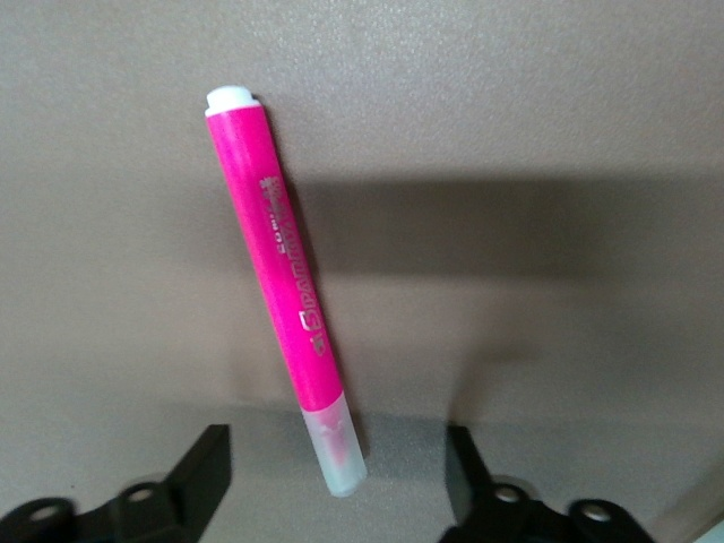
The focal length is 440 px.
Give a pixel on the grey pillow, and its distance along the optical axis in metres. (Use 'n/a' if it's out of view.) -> n/a
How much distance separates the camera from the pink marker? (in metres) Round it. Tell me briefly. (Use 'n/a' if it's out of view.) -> 0.13 m or so.
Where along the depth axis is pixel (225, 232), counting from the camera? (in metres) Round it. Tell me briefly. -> 0.14 m.
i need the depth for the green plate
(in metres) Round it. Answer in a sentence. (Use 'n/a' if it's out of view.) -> n/a
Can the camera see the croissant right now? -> No.
